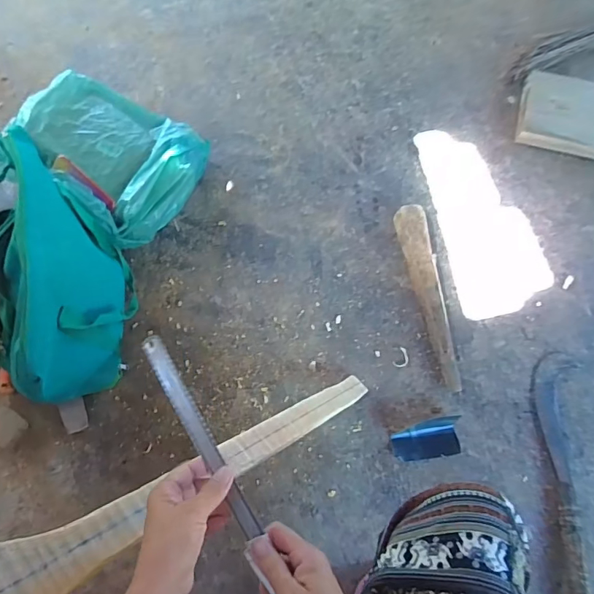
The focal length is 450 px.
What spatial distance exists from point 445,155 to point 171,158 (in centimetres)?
66.6

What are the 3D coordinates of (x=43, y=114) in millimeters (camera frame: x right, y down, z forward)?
(-524, -372, 919)

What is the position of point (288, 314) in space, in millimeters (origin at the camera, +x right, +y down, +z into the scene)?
(-21, 40, 952)

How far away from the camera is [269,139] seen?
1149 mm

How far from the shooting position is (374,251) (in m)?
1.054

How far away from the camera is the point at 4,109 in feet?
3.679

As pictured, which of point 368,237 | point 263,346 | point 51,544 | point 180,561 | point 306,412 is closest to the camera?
point 180,561

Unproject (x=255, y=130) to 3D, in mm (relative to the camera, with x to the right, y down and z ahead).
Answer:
(-108, -400, 1158)

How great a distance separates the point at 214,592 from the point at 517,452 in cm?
62.2

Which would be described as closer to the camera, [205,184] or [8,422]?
[8,422]

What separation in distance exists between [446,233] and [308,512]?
0.702 m

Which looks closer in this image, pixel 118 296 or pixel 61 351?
pixel 61 351

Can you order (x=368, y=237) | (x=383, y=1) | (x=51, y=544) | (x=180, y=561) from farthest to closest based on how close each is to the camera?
1. (x=383, y=1)
2. (x=368, y=237)
3. (x=51, y=544)
4. (x=180, y=561)

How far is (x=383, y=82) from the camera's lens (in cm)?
129.7

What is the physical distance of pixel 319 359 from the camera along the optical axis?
36.03 inches

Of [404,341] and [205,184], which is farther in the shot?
[205,184]

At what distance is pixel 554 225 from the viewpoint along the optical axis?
1.147 metres

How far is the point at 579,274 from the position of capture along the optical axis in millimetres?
1086

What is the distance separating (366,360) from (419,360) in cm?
10.7

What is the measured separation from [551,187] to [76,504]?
4.098 ft

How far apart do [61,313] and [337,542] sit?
0.616m

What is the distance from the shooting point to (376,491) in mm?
817

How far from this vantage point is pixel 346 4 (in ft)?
4.706
